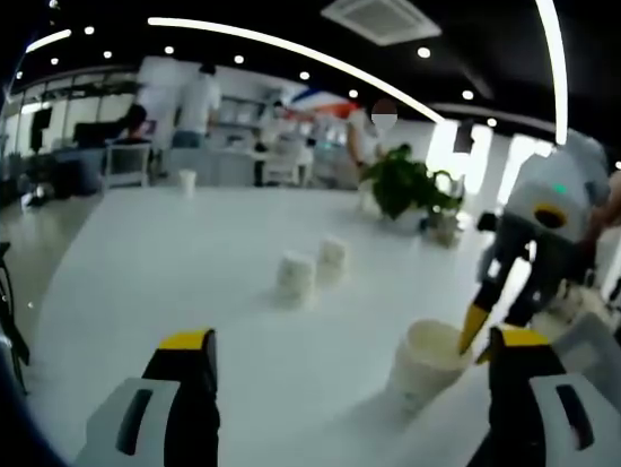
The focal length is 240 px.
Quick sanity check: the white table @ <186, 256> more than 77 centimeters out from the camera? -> No.
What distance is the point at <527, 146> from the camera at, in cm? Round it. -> It's about 318 centimeters away.
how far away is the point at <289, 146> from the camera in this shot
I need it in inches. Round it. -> The point at <289, 146> sits about 118 inches away.
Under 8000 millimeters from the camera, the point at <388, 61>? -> Yes.
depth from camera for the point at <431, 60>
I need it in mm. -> I'd estimate 2662 millimeters.
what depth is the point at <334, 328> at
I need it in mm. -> Approximately 342 millimeters.
